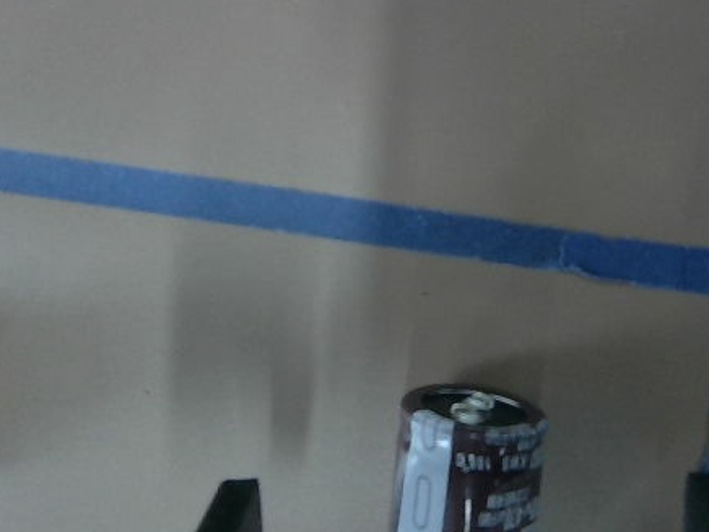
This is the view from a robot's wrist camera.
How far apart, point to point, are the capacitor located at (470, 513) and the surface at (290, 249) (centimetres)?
approx. 6.8 cm
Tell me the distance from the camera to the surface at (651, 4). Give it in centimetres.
approx. 15.3 cm
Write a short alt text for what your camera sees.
A dark brown cylindrical component with a pale stripe stands on a plain surface near a strip of tape.
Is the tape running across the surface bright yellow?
No, the tape is blue.
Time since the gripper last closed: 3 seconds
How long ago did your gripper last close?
Your gripper last closed 3 seconds ago.
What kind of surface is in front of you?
A plain, flat, beige-grey surface
